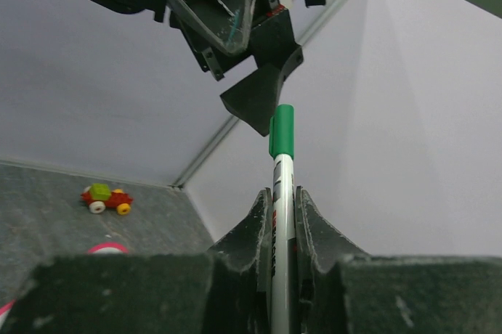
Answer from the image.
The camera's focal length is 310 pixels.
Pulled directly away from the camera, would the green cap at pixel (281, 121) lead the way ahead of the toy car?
no

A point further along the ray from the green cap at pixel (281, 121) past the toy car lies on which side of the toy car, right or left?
left

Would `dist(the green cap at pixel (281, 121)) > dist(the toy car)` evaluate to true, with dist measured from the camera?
no

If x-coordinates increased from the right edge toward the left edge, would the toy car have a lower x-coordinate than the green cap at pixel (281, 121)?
no

